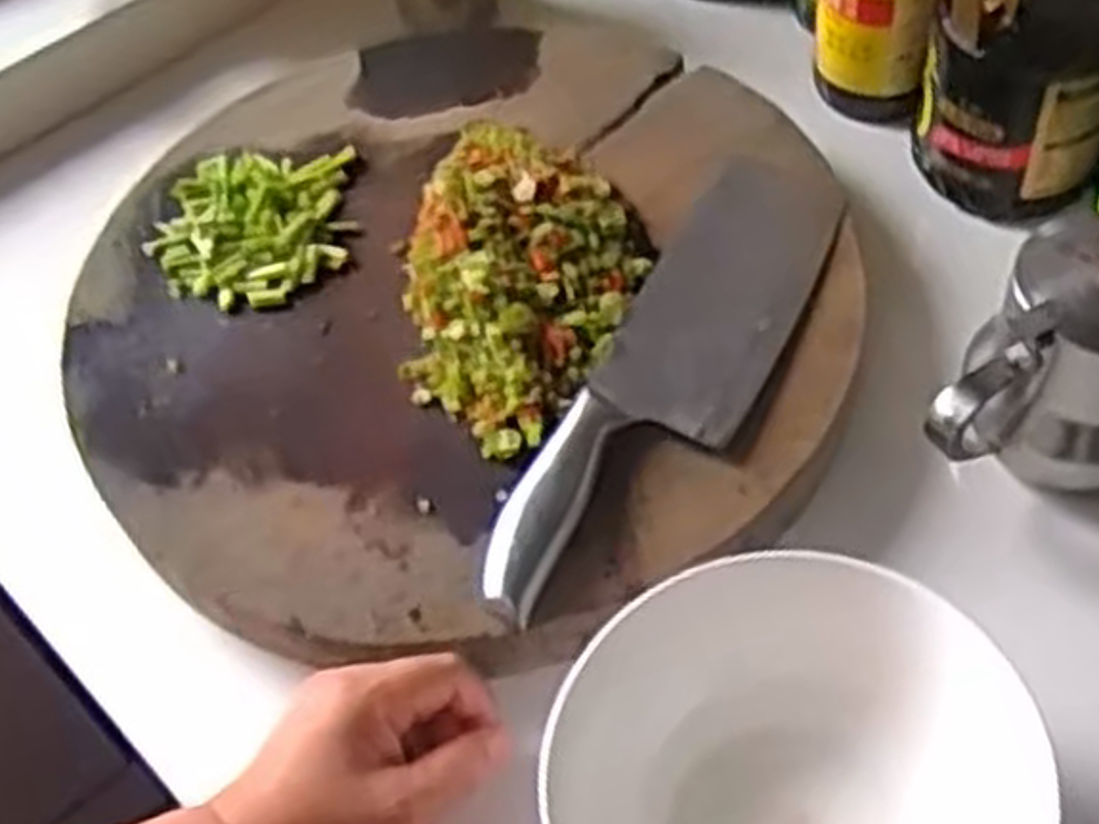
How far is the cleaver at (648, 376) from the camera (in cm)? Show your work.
Edges: (811, 160), (521, 628)
Real size ≈ 25.0 cm
Apparent size = sqrt((811 - 521)^2 + (628 - 160)^2) = 551 px
Focal length ≈ 1390 px
Distance from the camera = focal length * real size / apparent size = 1390 * 25.0 / 551 = 63.1 cm
